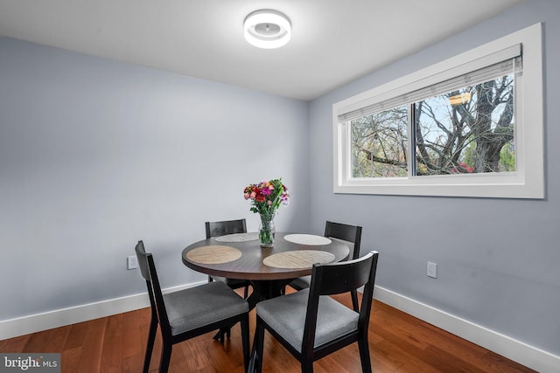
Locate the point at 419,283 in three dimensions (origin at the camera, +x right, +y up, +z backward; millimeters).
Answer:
(1192, -829, -2180)

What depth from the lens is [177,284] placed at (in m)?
2.60

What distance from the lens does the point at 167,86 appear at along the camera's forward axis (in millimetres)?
2529

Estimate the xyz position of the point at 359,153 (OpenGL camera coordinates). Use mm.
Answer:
(916, 384, -2951)

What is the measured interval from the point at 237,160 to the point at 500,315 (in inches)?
102

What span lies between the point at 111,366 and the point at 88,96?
208 cm

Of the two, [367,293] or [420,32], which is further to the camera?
[420,32]

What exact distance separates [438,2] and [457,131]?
3.15 feet

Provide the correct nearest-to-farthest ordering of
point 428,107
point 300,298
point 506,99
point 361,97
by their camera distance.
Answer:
point 300,298 → point 506,99 → point 428,107 → point 361,97

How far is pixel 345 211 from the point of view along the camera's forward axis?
290cm

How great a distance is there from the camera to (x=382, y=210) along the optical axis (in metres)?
2.49

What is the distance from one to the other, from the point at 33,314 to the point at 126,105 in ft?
6.08

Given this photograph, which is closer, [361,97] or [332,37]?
[332,37]

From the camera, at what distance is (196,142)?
2.67 meters

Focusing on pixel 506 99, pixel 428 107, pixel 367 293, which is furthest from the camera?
pixel 428 107

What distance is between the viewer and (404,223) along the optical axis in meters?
2.30

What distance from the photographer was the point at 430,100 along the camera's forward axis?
7.31 feet

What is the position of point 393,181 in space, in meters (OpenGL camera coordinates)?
(1.11, 0.05, -2.51)

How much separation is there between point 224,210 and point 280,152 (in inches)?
40.3

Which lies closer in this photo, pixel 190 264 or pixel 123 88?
pixel 190 264

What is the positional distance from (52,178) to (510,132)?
3464 millimetres

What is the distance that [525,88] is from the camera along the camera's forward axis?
1.58 meters

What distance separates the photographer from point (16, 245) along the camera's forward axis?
1.96 metres
